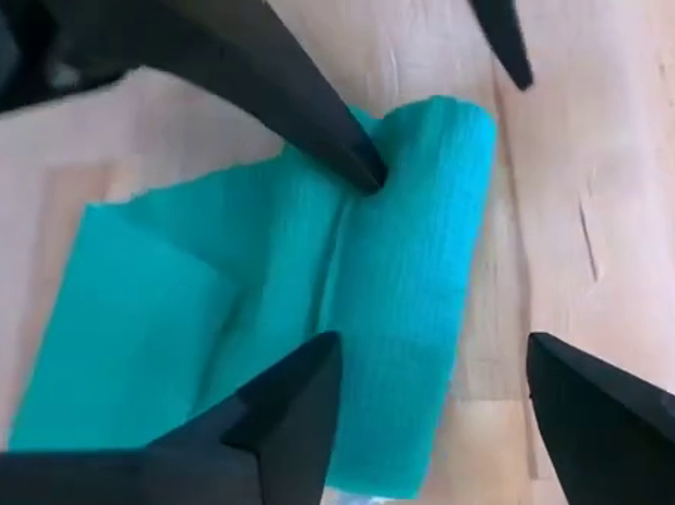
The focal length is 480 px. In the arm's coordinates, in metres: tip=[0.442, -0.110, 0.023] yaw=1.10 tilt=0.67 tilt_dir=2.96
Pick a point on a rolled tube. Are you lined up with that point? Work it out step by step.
Rolled tube: at (420, 282)
Going straight down, the gripper lands at: (449, 359)
Error right in the picture ≈ -0.006 m
Error up in the picture ≈ 0.021 m
Picture right, in the arm's axes = (cos(yaw), sin(yaw)) = (cos(1.10), sin(1.10)) = (0.454, 0.891)
Picture up, in the arm's axes = (-sin(yaw), cos(yaw)) = (-0.891, 0.454)
Move = error right × picture right + error up × picture up = -0.006 × (0.454, 0.891) + 0.021 × (-0.891, 0.454) = (-0.021, 0.004) m
Goal = tip + move = (0.442, -0.110) + (-0.021, 0.004) = (0.421, -0.106) m
Distance to move = √((-0.021)² + 0.004²) = 0.021 m
Lined up (within 0.02 m)? 0.021 ≥ 0.02, so no
